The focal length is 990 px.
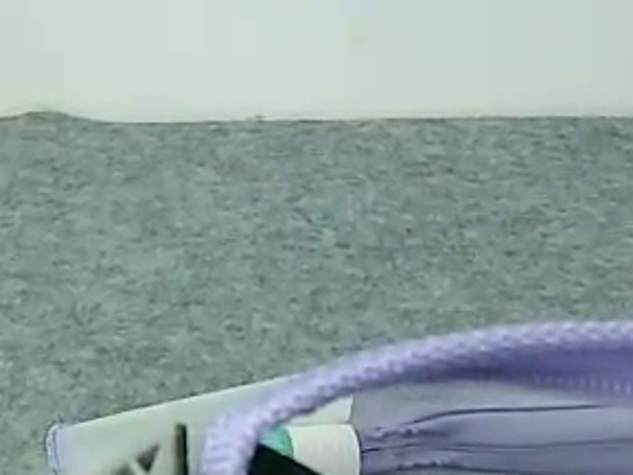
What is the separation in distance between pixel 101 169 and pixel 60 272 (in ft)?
0.261

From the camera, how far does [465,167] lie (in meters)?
0.481

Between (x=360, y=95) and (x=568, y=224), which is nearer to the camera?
(x=568, y=224)

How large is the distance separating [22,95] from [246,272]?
171 mm

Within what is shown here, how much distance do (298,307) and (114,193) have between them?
11.5 centimetres

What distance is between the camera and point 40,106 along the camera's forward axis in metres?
0.502

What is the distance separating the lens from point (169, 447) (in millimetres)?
127

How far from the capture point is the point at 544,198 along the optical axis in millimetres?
460

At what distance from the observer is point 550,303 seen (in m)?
0.398

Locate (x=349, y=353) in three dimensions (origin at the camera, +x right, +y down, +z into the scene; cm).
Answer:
(1.2, 4.4, 37.1)

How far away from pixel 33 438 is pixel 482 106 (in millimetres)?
294

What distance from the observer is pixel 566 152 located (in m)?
0.494

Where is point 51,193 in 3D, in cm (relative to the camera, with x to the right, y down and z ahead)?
(-12.2, -2.0, 45.1)

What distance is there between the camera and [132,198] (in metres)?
0.450

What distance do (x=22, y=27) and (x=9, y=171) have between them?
0.233 feet

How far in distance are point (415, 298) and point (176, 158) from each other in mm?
148

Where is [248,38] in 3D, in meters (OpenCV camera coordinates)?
(-0.033, -0.097, 0.489)

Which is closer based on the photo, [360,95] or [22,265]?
[22,265]

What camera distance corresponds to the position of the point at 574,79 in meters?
0.512

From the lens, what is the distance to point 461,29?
1.616 feet
